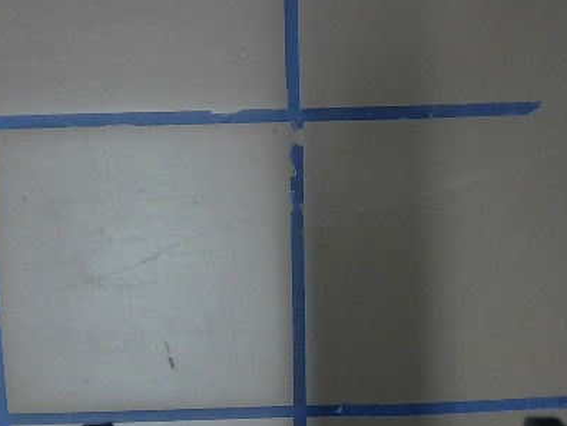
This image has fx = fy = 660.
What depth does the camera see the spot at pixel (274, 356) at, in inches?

About 21.1 inches.

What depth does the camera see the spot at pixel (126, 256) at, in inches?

About 20.3 inches.

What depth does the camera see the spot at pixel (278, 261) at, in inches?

About 20.6 inches.

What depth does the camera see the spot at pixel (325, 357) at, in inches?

About 21.2 inches.

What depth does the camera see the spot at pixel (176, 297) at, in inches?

About 20.6 inches.

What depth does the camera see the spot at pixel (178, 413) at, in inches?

About 21.4 inches.

